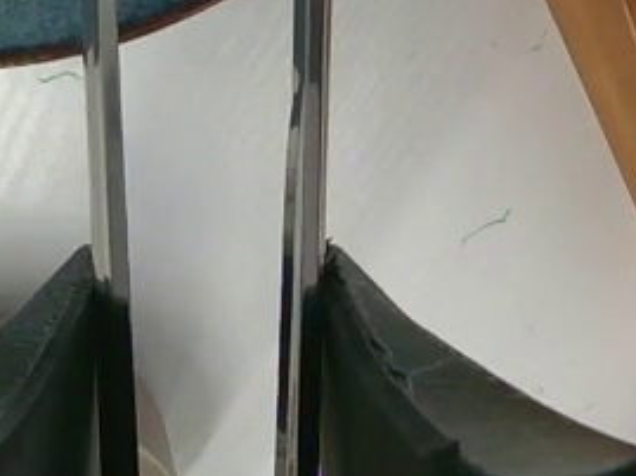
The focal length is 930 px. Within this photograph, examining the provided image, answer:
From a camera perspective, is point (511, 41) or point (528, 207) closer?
point (511, 41)

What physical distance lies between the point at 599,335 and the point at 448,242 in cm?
8.0

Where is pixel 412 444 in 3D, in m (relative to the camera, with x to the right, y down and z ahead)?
(0.007, 0.016, 0.074)

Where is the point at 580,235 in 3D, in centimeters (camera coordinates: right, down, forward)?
(8.1, -0.1, 29.7)

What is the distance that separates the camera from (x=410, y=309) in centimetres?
29.6

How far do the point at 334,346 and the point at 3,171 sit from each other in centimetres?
14.7

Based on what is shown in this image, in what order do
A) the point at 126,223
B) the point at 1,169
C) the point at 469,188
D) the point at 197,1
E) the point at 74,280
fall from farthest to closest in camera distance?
the point at 469,188
the point at 126,223
the point at 1,169
the point at 197,1
the point at 74,280

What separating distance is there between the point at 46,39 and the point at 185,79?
0.162ft

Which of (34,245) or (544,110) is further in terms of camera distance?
(544,110)

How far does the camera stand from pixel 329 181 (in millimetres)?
256

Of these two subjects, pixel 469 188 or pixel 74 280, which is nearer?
pixel 74 280

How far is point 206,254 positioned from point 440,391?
17.5 cm

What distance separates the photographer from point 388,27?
0.761 feet

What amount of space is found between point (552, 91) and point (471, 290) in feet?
0.23

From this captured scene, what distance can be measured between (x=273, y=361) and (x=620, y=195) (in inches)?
4.64

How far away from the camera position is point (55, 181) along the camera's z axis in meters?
0.23

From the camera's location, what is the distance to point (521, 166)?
0.27 metres

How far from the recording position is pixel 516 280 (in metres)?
0.30

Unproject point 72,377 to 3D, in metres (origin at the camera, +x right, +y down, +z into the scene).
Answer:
(-0.024, 0.014, 0.090)

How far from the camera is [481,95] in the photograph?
0.25 meters

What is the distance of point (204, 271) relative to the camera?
263 millimetres

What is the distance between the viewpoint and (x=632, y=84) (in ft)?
0.71

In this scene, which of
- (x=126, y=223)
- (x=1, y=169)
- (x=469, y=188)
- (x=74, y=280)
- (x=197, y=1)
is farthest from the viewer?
(x=469, y=188)
